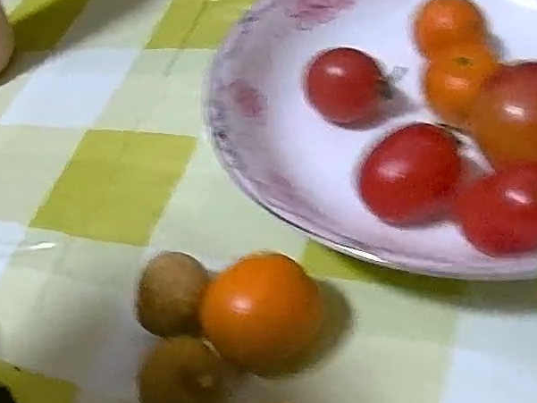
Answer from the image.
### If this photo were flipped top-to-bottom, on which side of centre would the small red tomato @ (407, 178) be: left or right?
right

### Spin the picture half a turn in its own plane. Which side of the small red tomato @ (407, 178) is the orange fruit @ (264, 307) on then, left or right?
right

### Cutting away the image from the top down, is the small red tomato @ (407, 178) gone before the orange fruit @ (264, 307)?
yes

